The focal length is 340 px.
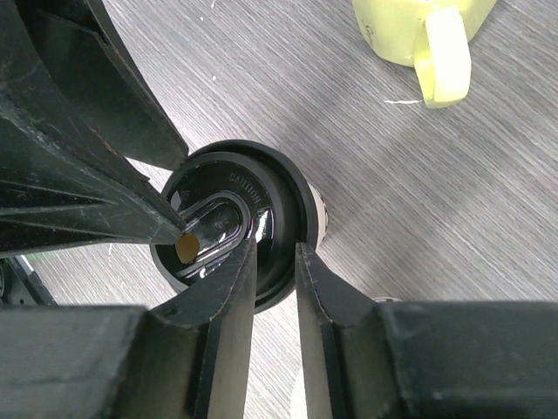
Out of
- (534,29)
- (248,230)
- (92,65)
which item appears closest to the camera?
(92,65)

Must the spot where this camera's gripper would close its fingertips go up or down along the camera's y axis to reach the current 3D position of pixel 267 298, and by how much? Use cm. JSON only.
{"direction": "down", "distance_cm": 2.3}

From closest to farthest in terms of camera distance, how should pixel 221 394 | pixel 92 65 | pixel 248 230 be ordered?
1. pixel 221 394
2. pixel 92 65
3. pixel 248 230

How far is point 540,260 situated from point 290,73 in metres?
0.226

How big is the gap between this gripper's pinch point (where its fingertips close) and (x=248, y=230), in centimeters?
1.5

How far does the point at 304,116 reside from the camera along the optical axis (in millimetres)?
274

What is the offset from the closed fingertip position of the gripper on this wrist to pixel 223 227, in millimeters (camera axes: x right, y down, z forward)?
(-24, -9, 13)

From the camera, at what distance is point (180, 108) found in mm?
310

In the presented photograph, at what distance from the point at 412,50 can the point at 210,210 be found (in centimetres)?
14.5

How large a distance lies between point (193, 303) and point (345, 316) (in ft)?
0.115

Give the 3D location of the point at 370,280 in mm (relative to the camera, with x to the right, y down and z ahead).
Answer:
(69, 54, 260)

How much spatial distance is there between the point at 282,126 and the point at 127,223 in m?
0.178

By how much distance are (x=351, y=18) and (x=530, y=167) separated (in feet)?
0.549

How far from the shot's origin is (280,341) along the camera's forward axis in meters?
0.283

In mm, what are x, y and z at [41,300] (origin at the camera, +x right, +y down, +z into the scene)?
(-256, 98, 361)

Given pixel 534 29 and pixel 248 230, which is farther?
pixel 534 29

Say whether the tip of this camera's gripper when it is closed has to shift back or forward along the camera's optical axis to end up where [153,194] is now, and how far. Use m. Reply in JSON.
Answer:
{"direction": "back", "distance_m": 0.025}

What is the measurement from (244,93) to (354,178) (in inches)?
4.65

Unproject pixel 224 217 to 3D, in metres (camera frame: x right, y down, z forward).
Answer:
(-0.026, 0.004, 0.162)

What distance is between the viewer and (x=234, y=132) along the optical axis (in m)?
0.293

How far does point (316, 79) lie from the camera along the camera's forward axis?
0.888 ft

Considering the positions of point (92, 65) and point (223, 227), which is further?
point (223, 227)

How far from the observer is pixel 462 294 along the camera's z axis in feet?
0.788

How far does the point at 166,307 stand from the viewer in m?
0.077

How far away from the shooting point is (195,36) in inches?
11.98

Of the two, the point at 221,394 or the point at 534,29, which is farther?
the point at 534,29

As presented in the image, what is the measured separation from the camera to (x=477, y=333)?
3.2 centimetres
